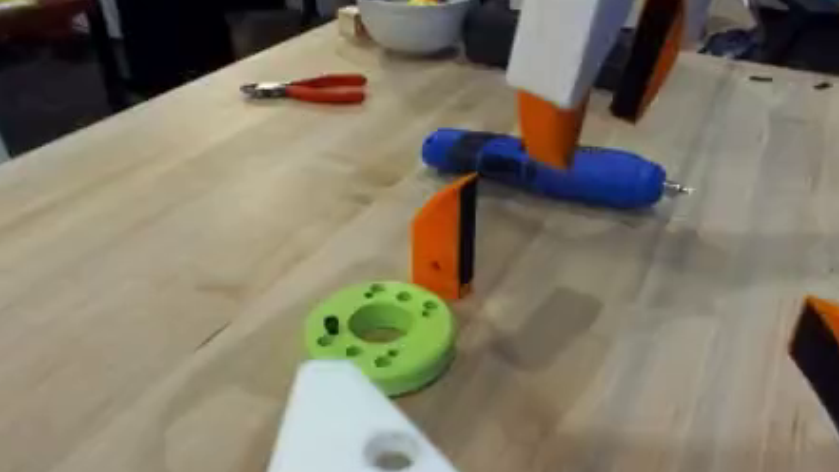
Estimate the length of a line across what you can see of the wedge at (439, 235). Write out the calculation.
True size: about 4.1 cm
Edge pixels: (411, 234), (474, 237)
Apparent size = sqrt((474 - 411)^2 + (237 - 234)^2) = 63 px
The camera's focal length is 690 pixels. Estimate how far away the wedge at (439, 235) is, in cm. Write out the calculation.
Depth = focal length * true size / apparent size = 690 * 4.1 / 63 = 44.9 cm
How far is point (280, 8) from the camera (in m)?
2.821
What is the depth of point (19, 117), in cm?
281.2
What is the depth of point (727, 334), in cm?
44.7
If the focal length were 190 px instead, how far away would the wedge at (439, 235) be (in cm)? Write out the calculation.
Depth = focal length * true size / apparent size = 190 * 4.1 / 63 = 12.4 cm
